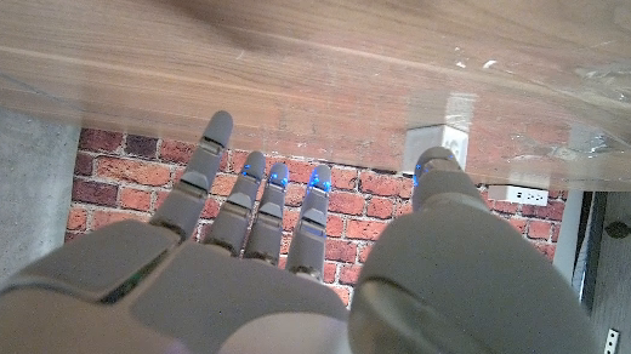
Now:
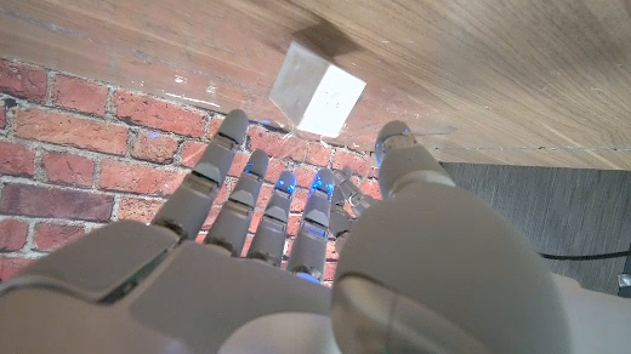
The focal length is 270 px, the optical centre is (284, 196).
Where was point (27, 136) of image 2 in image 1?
[216, 193]
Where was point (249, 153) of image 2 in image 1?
[361, 194]
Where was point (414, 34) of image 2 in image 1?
[496, 124]
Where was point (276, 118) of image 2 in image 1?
[385, 164]
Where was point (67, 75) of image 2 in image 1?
[238, 151]
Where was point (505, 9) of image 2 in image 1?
[560, 113]
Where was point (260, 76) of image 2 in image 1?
[376, 145]
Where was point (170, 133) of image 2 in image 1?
[300, 183]
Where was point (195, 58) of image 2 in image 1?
[331, 140]
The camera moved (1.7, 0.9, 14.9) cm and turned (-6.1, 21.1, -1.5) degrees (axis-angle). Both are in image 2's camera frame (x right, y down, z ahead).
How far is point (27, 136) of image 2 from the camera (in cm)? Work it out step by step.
Same point in image 1: (216, 193)
Lens distortion: small
Corrected for the turn = (216, 193) rotated by (6.1, -21.1, 1.5) degrees = (93, 157)
Shift in x = 93 − 27 = 66 px
Pixels from centre = 93 − 284 = -191 px
Depth = (focal length × move right − pixels from centre × move ahead) ÷ shift = (270 × 1.7 − (-191) × 14.9) ÷ 66 = (459 − (-2845.9)) ÷ 66 = 3304.9 ÷ 66 = 50.1 cm
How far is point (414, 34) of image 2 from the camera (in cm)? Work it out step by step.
Same point in image 1: (496, 124)
Lens distortion: small, but non-square pixels can throw off triangulation
Depth by eye ≈ 20.3 cm
